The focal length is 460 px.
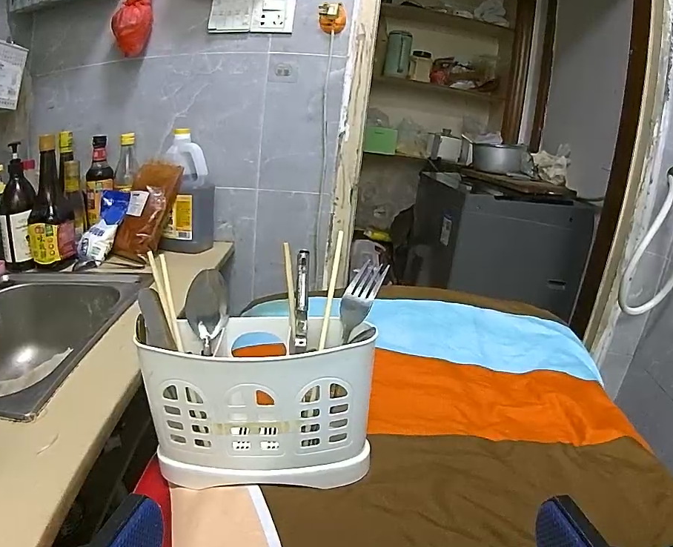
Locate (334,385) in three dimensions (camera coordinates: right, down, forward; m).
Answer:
(-0.001, 0.081, 0.325)

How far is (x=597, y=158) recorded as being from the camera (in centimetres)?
139.6

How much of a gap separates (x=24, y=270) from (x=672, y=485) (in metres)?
1.10

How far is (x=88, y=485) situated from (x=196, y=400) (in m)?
0.18

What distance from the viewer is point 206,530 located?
11.42 inches

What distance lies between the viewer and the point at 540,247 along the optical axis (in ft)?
4.52

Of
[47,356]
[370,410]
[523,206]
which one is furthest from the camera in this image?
[523,206]

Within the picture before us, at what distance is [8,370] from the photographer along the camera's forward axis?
2.212 ft

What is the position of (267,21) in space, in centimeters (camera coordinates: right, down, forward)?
(-14.1, -52.7, 82.9)

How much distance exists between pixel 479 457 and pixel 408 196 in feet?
6.31

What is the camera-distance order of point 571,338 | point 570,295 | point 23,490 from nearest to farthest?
1. point 23,490
2. point 571,338
3. point 570,295

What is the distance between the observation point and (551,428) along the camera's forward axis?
444mm

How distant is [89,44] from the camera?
32.58 inches

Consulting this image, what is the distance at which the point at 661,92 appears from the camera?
84.6 cm

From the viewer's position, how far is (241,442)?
0.33 m

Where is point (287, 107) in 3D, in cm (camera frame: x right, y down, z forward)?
(-10.1, -34.8, 89.9)

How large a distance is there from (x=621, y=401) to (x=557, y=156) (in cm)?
104.1

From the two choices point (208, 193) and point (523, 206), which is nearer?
point (208, 193)

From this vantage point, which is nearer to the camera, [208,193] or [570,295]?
[208,193]

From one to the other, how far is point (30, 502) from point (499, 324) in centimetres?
64.3

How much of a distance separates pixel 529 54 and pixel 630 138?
1.19 metres

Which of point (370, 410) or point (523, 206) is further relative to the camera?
point (523, 206)

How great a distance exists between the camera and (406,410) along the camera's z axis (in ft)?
1.50
